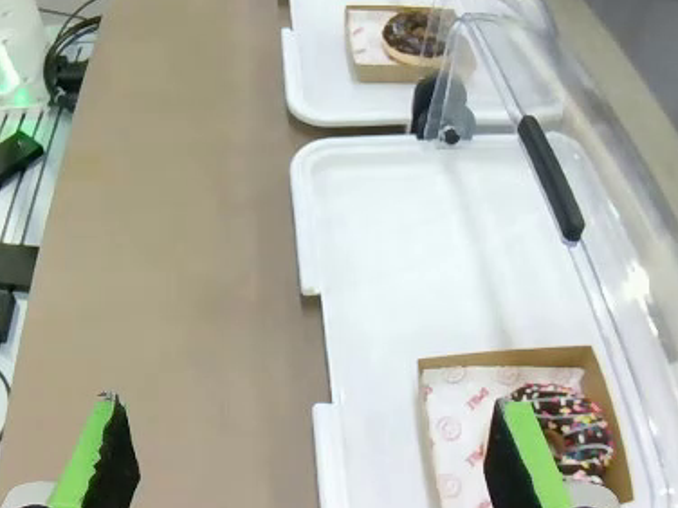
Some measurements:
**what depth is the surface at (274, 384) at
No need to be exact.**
~49 centimeters

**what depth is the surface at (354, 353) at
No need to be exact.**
~51 centimeters

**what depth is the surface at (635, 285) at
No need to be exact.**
~33 centimeters

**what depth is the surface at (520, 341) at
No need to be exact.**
~52 centimeters

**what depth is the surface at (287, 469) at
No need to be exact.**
~45 centimeters

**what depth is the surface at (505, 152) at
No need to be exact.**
~65 centimeters

